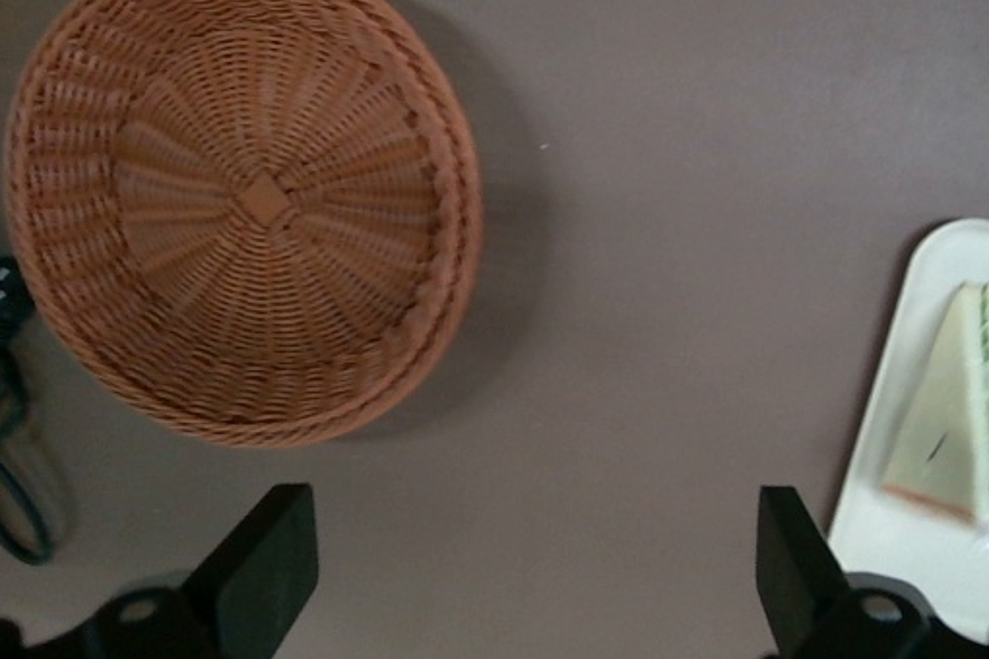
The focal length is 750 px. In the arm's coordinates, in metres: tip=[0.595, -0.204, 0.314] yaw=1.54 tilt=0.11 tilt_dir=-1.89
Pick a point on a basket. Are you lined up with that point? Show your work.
Basket: pixel (245, 192)
Spot straight below the gripper: (630, 274)
Error right in the image ≈ -0.237 m
Error up in the image ≈ 0.054 m
Image right, in the arm's axes = (cos(yaw), sin(yaw)) = (cos(1.54), sin(1.54)) = (0.031, 1.000)
Image up, in the arm's axes = (-sin(yaw), cos(yaw)) = (-1.000, 0.031)
Move = error right × image right + error up × image up = -0.237 × (0.031, 1.000) + 0.054 × (-1.000, 0.031) = (-0.061, -0.235) m
New position = tip + move = (0.595, -0.204) + (-0.061, -0.235) = (0.534, -0.439) m
Length of the move = √((-0.061)² + (-0.235)²) = 0.243 m
Lined up (within 0.02 m)? 0.243 ≥ 0.02, so no
